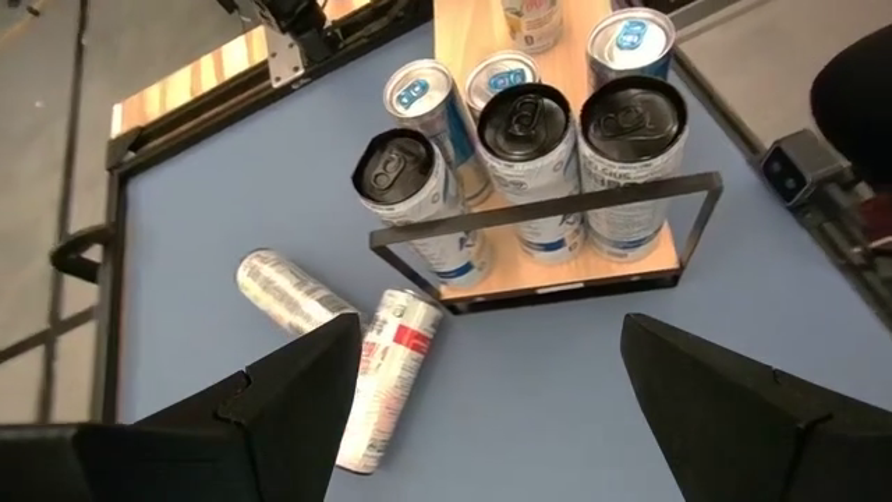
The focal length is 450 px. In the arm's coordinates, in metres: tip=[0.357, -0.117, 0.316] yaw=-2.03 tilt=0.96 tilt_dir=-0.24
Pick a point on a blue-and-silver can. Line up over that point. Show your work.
Blue-and-silver can: at (630, 43)
Going straight down, the gripper lands at: (583, 481)
Gap right in the image ≈ 0.080 m
Gap up in the image ≈ 0.221 m
Image right, in the arm's axes = (cos(yaw), sin(yaw)) = (cos(-2.03), sin(-2.03)) = (-0.443, -0.896)
Image up, in the arm's axes = (-sin(yaw), cos(yaw)) = (0.896, -0.443)
Move = gap right * image right + gap up * image up = 0.080 * (-0.443, -0.896) + 0.221 * (0.896, -0.443) = (0.163, -0.170) m
New position = tip + move = (0.357, -0.117) + (0.163, -0.170) = (0.520, -0.287) m
Length of the move = sqrt(0.163^2 + (-0.170)^2) = 0.236 m
Lined up to begin with (within 0.02 m)? 0.236 >= 0.02, so no
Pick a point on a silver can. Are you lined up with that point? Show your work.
Silver can: at (423, 105)
Going straight down, the gripper lands at: (583, 481)
Gap right in the image ≈ -0.061 m
Gap up in the image ≈ 0.218 m
Image right, in the arm's axes = (cos(yaw), sin(yaw)) = (cos(-2.03), sin(-2.03)) = (-0.443, -0.896)
Image up, in the arm's axes = (-sin(yaw), cos(yaw)) = (0.896, -0.443)
Move = gap right * image right + gap up * image up = -0.061 * (-0.443, -0.896) + 0.218 * (0.896, -0.443) = (0.222, -0.042) m
New position = tip + move = (0.357, -0.117) + (0.222, -0.042) = (0.579, -0.159) m
Length of the move = sqrt(0.222^2 + (-0.042)^2) = 0.226 m
Lined up (within 0.02 m)? 0.226 >= 0.02, so no
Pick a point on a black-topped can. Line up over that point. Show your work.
Black-topped can: at (404, 179)
Going straight down, the gripper lands at: (583, 481)
Gap right in the image ≈ -0.065 m
Gap up in the image ≈ 0.141 m
Image right, in the arm's axes = (cos(yaw), sin(yaw)) = (cos(-2.03), sin(-2.03)) = (-0.443, -0.896)
Image up, in the arm's axes = (-sin(yaw), cos(yaw)) = (0.896, -0.443)
Move = gap right * image right + gap up * image up = -0.065 * (-0.443, -0.896) + 0.141 * (0.896, -0.443) = (0.155, -0.004) m
New position = tip + move = (0.357, -0.117) + (0.155, -0.004) = (0.512, -0.121) m
Length of the move = sqrt(0.155^2 + (-0.004)^2) = 0.155 m
Lined up to begin with (within 0.02 m)? 0.155 >= 0.02, so no
